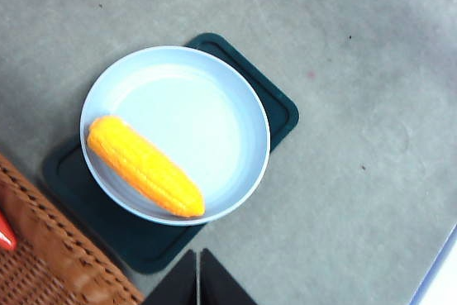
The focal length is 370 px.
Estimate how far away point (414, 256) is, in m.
0.430
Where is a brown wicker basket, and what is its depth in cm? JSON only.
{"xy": [20, 284], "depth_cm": 34.1}
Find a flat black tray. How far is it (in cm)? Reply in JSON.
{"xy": [135, 244], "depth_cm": 37.6}
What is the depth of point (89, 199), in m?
0.382
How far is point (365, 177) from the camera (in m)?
0.451
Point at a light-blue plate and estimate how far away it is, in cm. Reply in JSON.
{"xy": [201, 103], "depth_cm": 43.9}
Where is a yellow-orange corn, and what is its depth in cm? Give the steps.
Location: (145, 166)
Endpoints: (93, 122), (200, 215)
Size in pixels = √((200 − 93)² + (215 − 122)²) = 142 px
True size ≈ 14.1 cm
Depth = focal length × true size / size in pixels = 370 × 14.1 / 142 = 36.7 cm
